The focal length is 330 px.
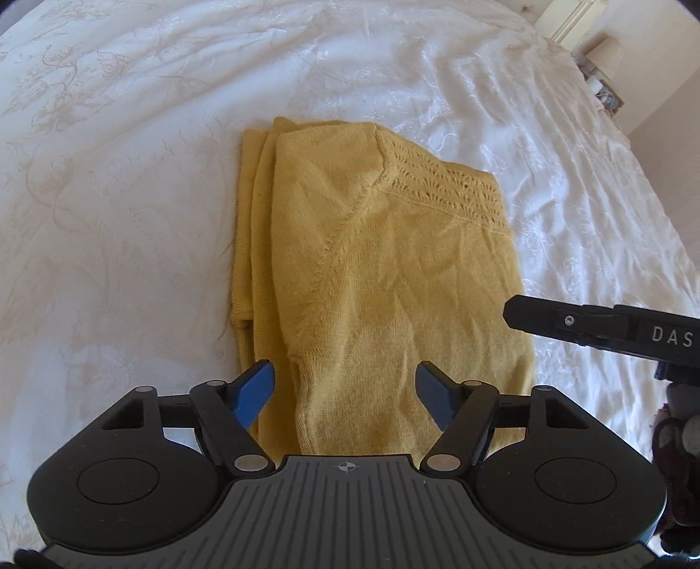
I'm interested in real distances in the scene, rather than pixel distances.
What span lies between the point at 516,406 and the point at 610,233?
516 mm

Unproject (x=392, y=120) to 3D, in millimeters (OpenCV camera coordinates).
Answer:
(46, -171, 290)

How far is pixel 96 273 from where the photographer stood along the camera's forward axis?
153 mm

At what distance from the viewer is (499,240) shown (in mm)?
247

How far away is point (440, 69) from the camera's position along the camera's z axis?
397 millimetres

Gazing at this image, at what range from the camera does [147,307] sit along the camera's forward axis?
0.531ft

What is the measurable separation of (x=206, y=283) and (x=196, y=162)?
0.094m

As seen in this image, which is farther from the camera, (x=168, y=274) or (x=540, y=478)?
(x=168, y=274)

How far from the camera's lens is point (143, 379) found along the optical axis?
0.148 m

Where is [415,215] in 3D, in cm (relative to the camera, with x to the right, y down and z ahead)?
(5.1, -5.6, 23.1)

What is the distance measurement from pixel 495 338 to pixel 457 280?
0.169ft

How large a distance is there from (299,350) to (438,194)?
165mm

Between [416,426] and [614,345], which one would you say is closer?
[614,345]

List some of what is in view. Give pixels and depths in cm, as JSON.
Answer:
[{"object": "yellow knitted sweater", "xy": [385, 272], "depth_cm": 20.9}, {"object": "white embroidered bedspread", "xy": [131, 174], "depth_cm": 18.2}]

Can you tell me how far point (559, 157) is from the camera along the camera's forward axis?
1.424 ft

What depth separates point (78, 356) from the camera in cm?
13.4

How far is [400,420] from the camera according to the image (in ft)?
0.608

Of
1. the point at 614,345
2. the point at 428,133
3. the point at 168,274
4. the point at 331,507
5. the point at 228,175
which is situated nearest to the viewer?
the point at 331,507
